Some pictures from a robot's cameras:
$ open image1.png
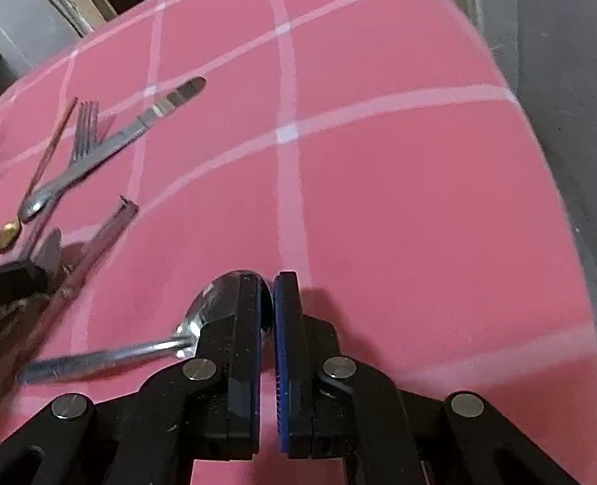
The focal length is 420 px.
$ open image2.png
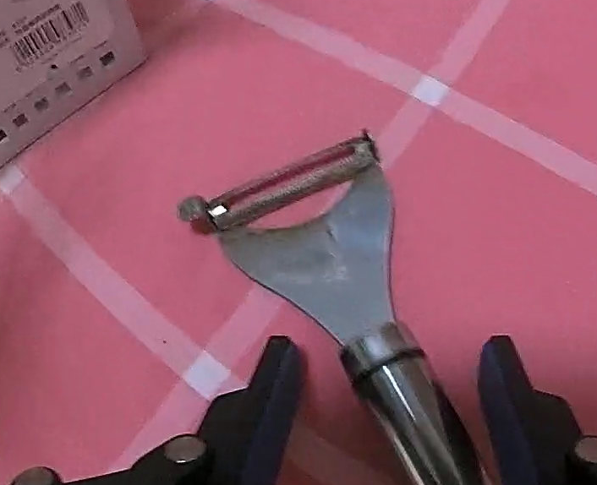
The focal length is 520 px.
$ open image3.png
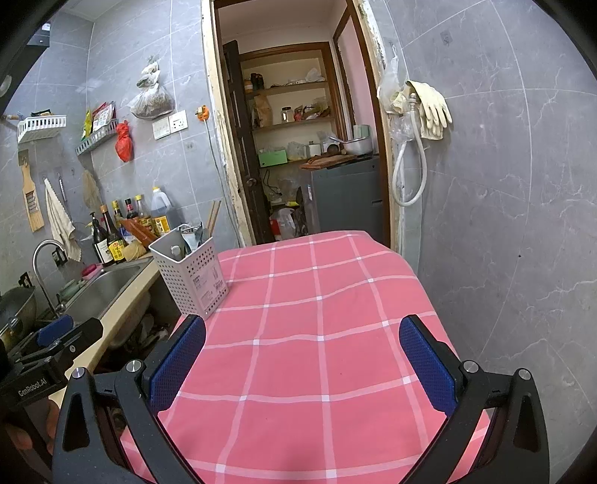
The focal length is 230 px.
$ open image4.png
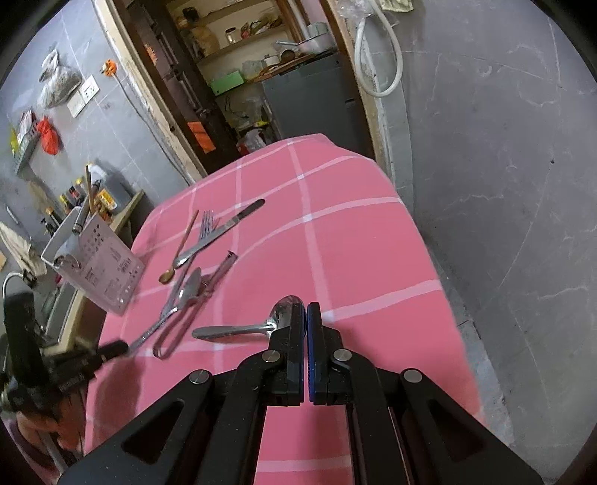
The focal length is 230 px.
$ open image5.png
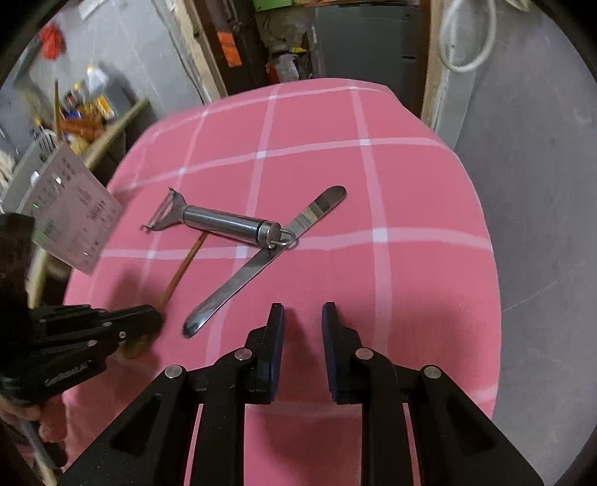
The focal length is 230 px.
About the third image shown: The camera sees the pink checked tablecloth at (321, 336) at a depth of 32.5 cm.
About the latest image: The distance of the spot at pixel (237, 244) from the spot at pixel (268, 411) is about 11.6 cm.
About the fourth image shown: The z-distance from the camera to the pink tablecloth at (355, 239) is 19.6 cm.
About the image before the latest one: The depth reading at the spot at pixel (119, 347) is 17.9 cm.
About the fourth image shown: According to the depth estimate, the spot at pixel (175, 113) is 64.3 cm from the camera.
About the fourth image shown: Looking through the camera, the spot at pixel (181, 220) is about 36.6 cm away.
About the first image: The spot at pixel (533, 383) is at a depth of 10.1 cm.
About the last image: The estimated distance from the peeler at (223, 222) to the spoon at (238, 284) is 4.7 cm.
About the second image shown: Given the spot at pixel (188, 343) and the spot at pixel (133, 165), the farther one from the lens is the spot at pixel (133, 165).
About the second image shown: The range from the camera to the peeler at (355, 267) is 13.2 cm.
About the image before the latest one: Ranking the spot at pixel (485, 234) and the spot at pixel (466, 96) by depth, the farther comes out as the spot at pixel (485, 234).
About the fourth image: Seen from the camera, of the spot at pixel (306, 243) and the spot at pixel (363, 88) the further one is the spot at pixel (363, 88).
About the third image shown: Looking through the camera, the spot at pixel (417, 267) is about 108.4 cm away.
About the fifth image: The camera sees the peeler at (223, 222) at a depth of 16.2 cm.
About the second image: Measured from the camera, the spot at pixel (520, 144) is 14.1 cm away.
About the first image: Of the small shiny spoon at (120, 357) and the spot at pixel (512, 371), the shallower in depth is the spot at pixel (512, 371).
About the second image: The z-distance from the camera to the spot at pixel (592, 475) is 6.5 cm.
